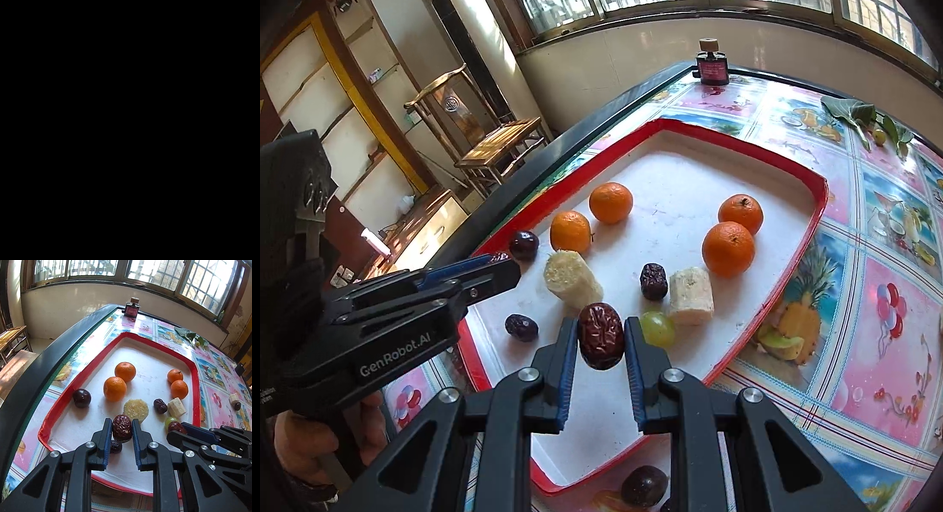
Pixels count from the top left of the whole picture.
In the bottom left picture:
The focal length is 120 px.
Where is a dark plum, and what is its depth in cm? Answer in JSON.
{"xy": [82, 397], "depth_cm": 14.9}
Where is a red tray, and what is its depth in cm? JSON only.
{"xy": [196, 384], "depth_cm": 21.4}
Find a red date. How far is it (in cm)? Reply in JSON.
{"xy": [122, 428], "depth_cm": 10.8}
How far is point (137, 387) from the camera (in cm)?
20.3
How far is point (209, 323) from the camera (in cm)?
86.2
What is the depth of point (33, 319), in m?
1.064
